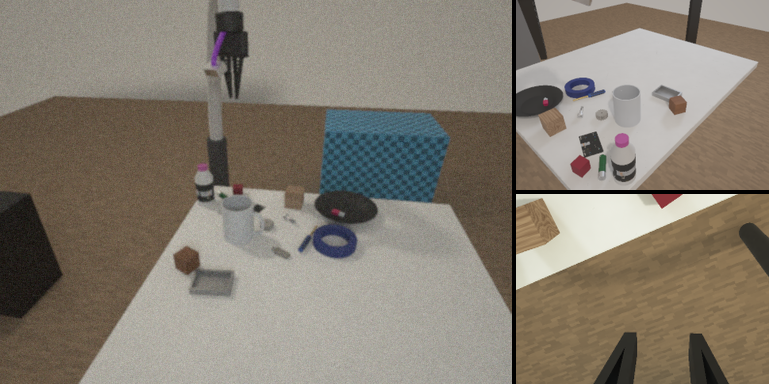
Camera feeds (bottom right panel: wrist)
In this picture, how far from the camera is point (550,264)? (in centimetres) About 44.5 cm
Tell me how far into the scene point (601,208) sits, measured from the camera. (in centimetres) About 39.6 cm
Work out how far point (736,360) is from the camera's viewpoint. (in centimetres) About 164.2 cm
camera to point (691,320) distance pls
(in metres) About 1.547 m
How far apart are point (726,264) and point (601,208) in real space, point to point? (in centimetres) About 108.9 cm
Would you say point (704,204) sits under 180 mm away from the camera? Nope
